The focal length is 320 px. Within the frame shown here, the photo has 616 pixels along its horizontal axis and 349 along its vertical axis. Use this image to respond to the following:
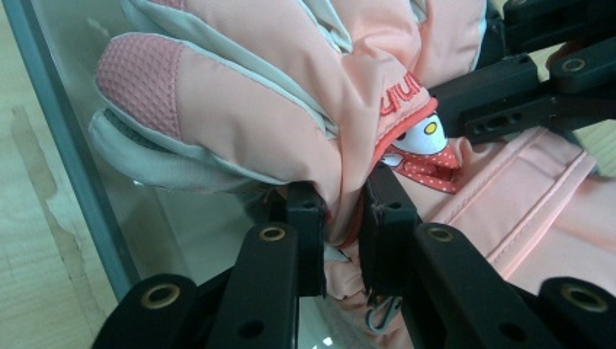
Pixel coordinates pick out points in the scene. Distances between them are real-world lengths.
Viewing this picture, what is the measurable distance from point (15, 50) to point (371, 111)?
0.694ft

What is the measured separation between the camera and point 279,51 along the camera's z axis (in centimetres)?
7.5

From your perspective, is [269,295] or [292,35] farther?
[292,35]

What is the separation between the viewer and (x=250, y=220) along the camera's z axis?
7.27 inches

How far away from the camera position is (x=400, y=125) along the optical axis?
0.09m

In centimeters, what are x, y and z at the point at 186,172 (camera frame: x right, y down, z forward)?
(-3.3, -0.1, 8.7)

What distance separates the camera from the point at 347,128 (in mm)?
84

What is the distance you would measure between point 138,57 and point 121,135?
0.84 inches

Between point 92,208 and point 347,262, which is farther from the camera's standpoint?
point 347,262

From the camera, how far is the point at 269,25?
0.07 meters

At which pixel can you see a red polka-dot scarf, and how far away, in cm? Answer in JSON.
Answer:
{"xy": [416, 169], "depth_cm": 10.4}

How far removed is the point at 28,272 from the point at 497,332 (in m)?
0.20

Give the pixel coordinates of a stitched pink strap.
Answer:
[509, 211]

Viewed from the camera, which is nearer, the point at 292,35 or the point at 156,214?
the point at 292,35

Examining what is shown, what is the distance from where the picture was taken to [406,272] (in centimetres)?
7.9

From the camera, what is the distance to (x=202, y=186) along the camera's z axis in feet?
0.30

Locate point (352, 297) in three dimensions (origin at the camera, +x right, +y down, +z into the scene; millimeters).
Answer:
(14, 39, 100)

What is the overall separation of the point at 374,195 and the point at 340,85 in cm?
2.9

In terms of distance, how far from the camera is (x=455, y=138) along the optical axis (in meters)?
0.10
